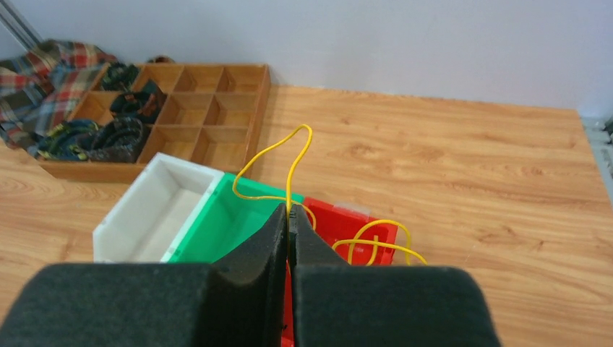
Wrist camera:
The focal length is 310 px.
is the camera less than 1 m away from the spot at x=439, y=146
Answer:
Yep
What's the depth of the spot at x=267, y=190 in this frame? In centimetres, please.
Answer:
The camera is 41.2 cm from the spot at x=267, y=190.
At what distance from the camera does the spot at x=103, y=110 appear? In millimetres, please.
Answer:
618 mm or so.
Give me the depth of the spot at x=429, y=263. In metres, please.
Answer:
Looks like 0.414 m.
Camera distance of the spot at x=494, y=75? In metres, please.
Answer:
That's 0.531 m.
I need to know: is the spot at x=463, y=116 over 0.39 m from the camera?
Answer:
Yep
